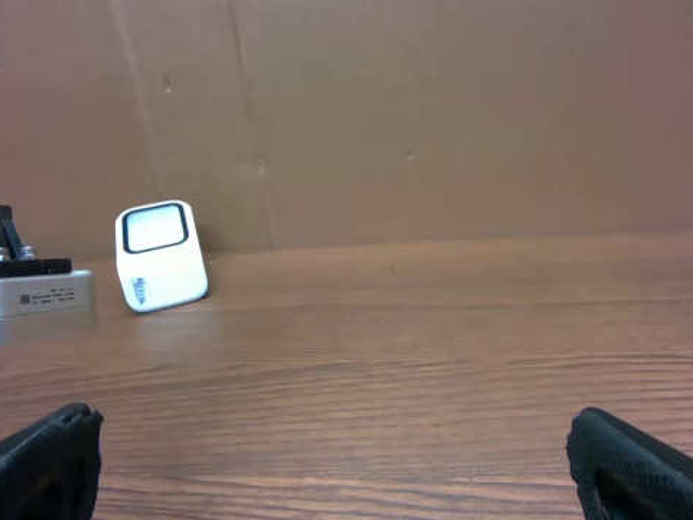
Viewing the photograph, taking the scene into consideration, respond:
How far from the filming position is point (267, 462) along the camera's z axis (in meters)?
0.322

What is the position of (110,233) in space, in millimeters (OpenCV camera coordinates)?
(-345, -39, 683)

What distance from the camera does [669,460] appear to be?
0.070 meters

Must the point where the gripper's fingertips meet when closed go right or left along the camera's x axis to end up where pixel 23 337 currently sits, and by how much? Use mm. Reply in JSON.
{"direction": "left", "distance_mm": 116}

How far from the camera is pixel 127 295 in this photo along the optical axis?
510 mm

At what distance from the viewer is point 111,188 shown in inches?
25.59

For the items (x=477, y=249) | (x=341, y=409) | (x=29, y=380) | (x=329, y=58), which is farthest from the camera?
(x=477, y=249)

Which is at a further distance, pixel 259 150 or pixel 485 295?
pixel 259 150

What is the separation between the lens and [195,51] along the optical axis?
55.7 cm

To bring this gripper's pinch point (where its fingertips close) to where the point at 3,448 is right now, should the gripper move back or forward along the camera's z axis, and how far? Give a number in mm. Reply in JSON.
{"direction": "back", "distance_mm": 23}

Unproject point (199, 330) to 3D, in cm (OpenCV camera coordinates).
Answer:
(-15.1, 7.2, 48.3)

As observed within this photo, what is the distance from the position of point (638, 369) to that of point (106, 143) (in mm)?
654

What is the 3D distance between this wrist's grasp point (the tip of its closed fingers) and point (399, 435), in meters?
0.256

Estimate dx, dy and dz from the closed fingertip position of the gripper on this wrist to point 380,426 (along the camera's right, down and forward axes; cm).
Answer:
(2.5, 8.7, 24.7)

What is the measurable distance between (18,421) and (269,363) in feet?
0.685

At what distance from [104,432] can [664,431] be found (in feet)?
1.332

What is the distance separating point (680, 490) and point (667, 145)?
2.014 ft

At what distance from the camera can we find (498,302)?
1.567 ft

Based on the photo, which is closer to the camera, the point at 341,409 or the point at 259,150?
the point at 341,409

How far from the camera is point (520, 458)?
11.98 inches

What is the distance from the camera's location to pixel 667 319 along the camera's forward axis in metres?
0.423

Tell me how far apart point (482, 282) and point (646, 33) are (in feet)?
1.055

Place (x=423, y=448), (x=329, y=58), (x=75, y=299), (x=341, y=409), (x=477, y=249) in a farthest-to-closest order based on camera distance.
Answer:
1. (x=477, y=249)
2. (x=329, y=58)
3. (x=341, y=409)
4. (x=423, y=448)
5. (x=75, y=299)

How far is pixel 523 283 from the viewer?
1.661 feet

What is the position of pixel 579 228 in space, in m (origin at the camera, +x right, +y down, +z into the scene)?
(0.305, -0.041, 0.609)

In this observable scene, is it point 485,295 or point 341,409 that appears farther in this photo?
point 485,295

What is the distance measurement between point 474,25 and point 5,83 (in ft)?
1.937
